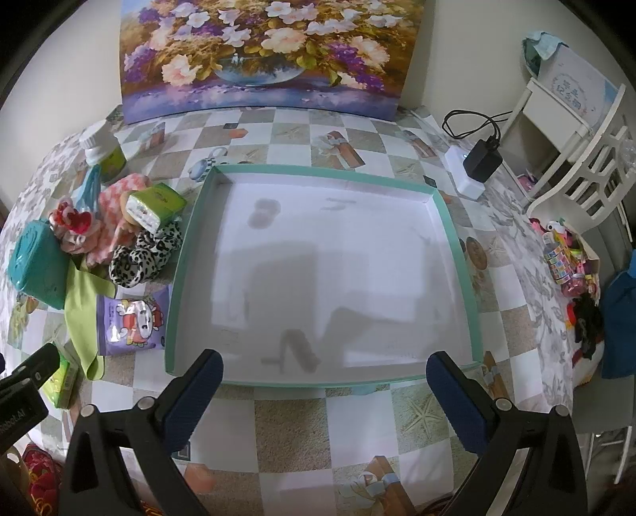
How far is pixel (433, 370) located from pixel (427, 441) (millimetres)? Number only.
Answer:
159
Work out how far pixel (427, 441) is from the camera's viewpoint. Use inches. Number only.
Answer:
7.2
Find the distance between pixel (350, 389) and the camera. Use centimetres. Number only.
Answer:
20.3
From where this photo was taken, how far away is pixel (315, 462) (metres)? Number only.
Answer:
0.166
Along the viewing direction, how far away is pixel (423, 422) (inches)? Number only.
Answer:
7.7
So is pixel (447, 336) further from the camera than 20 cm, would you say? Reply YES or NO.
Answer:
YES
